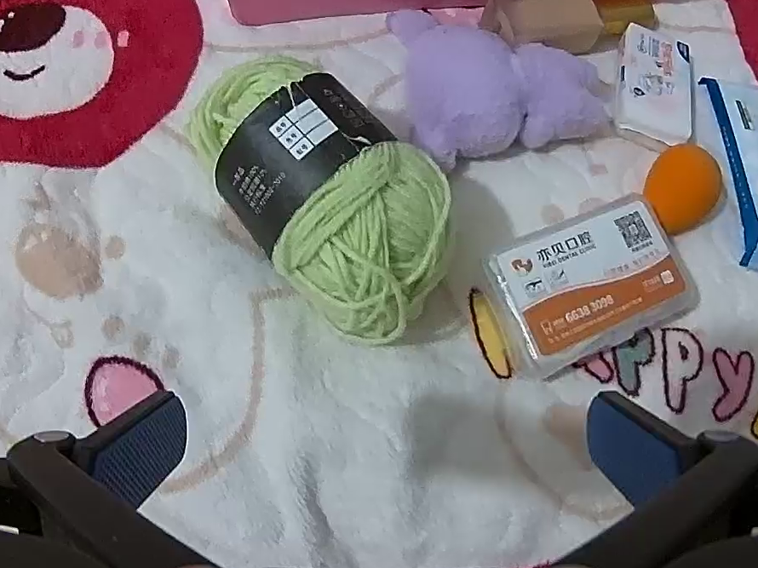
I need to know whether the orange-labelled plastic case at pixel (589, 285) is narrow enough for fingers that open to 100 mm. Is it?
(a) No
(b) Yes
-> b
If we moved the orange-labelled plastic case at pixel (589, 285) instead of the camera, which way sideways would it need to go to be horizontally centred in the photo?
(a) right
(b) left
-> b
